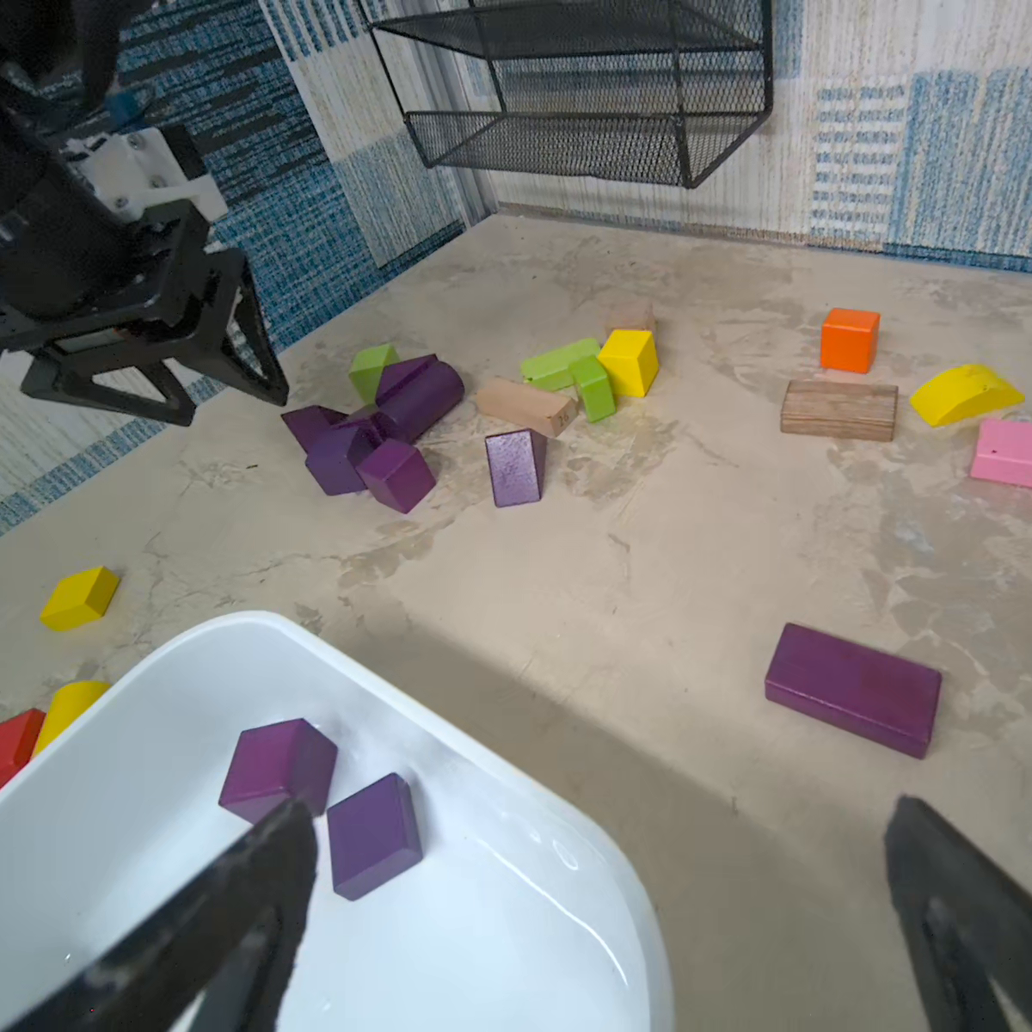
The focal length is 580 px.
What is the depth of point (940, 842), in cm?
8.3
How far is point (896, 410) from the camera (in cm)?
33.6
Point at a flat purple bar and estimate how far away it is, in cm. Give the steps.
Pixel: (850, 689)
Edge pixels: (841, 728), (869, 649)
Apparent size = √((869 - 841)² + (728 - 649)²) = 84 px
Real size ≈ 3.1 cm
Distance = focal length · real size / apparent size = 580 · 3.1 / 84 = 21.4 cm
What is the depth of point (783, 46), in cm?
44.9
